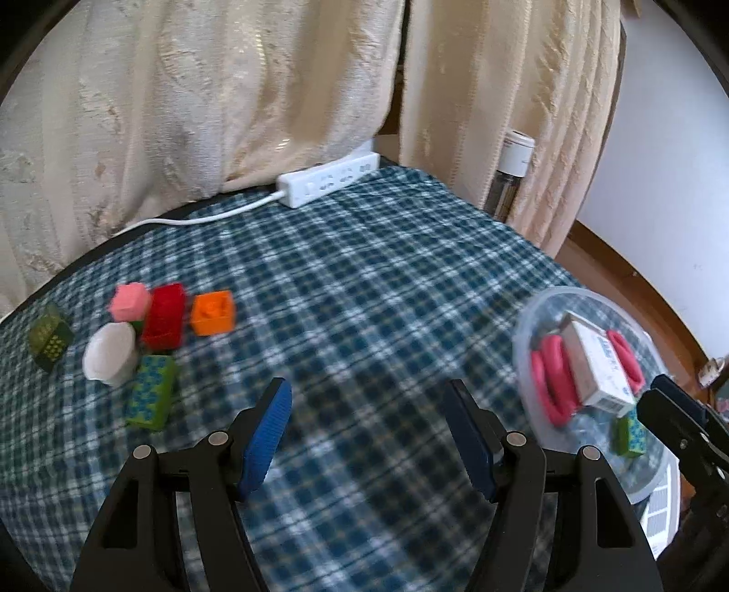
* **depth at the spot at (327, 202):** 0.375 m
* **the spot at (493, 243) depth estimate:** 0.335 m
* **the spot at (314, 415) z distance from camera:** 0.179 m
